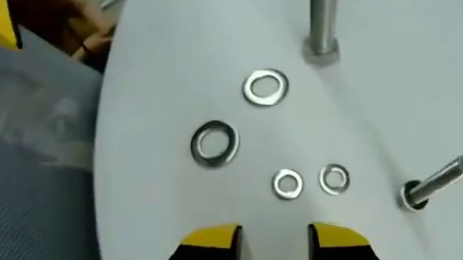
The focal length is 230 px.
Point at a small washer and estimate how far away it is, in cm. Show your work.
Pixel: (289, 182)
Edge pixels: (272, 185), (303, 185)
Size in the image = 303 - 272 = 31 px
Real size ~ 1.9 cm
Distance from the camera = focal length * real size / size in the image = 230 * 1.9 / 31 = 14.1 cm
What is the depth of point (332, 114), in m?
0.160
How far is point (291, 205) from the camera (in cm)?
13.2
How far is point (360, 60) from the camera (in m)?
0.182
